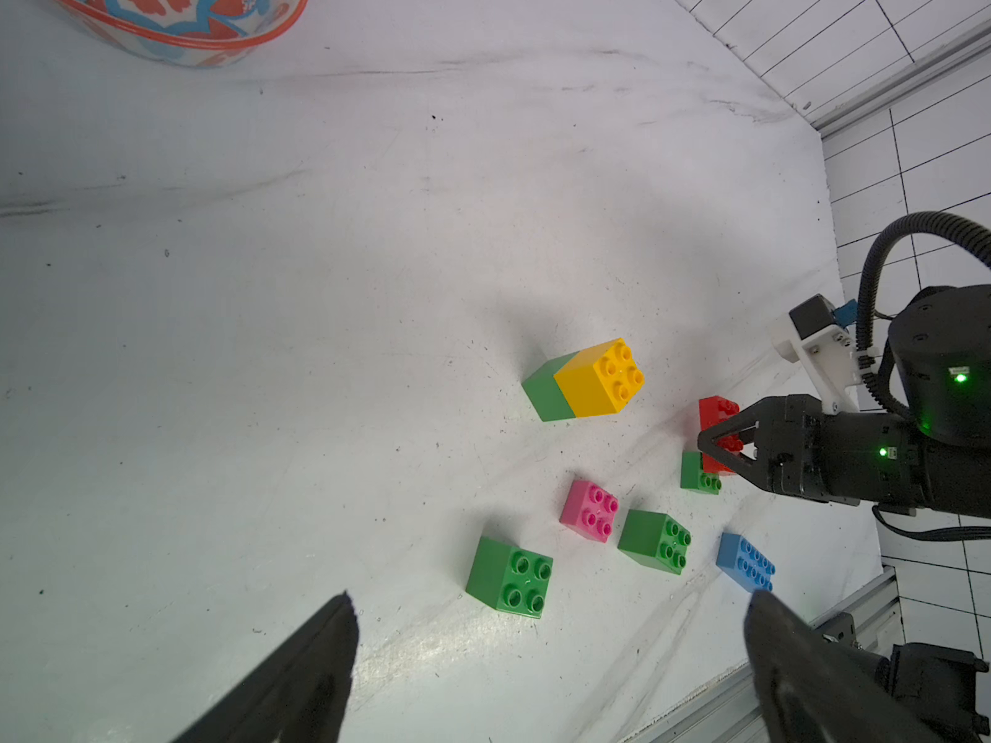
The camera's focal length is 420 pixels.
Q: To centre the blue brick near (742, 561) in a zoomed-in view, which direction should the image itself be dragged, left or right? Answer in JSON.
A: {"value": "left"}
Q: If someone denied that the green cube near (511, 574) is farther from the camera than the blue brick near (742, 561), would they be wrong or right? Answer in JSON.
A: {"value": "right"}
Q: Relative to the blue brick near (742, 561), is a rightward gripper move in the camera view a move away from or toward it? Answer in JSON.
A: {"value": "toward"}
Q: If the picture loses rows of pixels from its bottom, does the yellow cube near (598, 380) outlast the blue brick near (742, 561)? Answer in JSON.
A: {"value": "yes"}
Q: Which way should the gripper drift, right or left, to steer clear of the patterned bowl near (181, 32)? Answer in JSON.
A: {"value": "right"}
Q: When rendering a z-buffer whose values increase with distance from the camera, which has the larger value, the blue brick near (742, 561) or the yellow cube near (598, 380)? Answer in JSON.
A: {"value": "the blue brick"}
